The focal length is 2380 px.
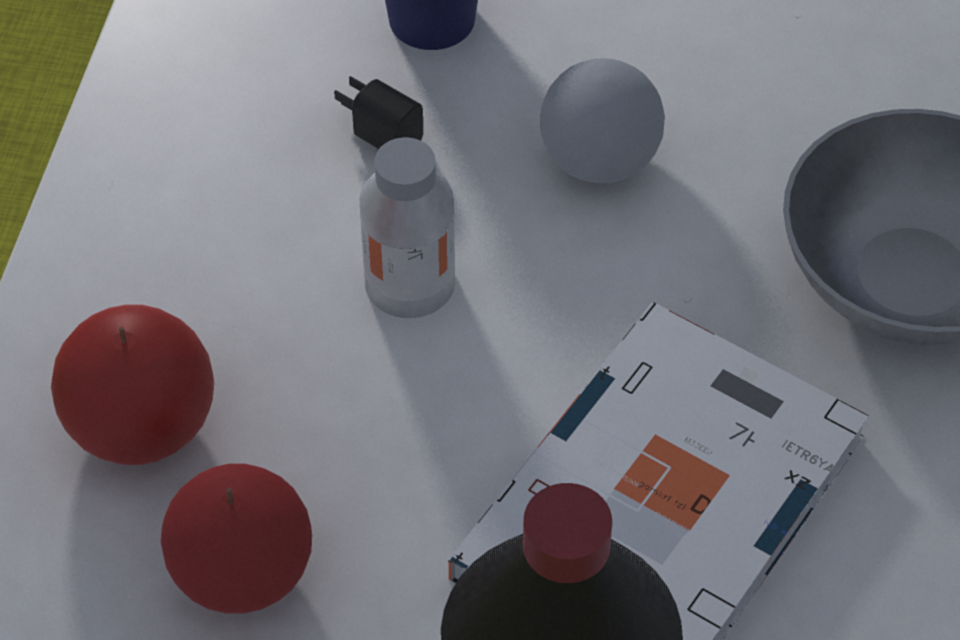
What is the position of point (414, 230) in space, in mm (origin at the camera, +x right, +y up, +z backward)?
(-32, 44, -1181)

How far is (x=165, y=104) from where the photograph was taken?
4.345 feet

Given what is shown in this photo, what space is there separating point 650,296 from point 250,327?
209 millimetres

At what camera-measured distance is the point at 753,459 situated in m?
1.16

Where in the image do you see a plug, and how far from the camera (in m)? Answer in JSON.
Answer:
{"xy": [382, 113], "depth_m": 1.277}

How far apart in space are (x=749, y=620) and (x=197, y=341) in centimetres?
29.8

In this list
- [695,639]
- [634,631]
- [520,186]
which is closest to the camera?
[634,631]

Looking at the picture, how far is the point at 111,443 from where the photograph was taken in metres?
1.14

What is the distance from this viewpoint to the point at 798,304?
1242mm

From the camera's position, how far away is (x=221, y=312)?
1240mm

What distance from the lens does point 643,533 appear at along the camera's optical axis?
1138 mm

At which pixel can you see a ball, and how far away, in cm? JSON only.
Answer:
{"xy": [602, 120], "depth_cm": 124.0}

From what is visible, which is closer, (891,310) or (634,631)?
(634,631)

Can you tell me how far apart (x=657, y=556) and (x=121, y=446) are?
0.857 ft

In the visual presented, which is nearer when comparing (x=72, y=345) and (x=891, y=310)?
(x=72, y=345)

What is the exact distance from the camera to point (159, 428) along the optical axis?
113.9cm

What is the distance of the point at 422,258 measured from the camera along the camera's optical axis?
3.932 feet

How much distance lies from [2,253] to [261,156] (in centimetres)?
118.7

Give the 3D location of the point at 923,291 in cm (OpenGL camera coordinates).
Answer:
(23.1, 1.5, -124.2)
